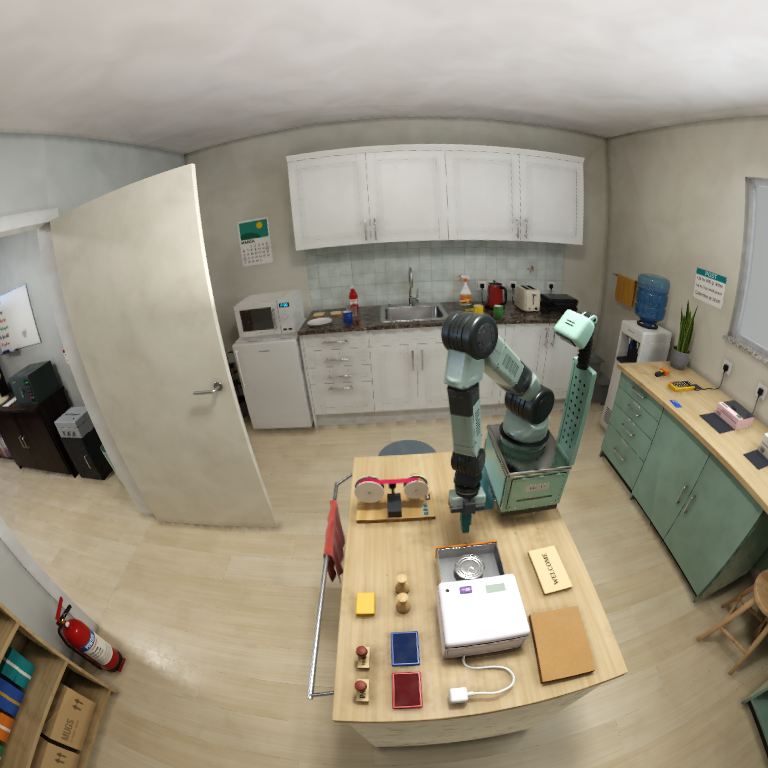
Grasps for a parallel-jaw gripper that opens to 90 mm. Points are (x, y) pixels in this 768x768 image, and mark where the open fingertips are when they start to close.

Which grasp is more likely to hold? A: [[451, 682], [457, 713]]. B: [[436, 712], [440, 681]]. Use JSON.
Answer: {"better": "A", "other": "misses"}

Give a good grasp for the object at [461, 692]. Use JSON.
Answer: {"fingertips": [[452, 711], [470, 687]]}

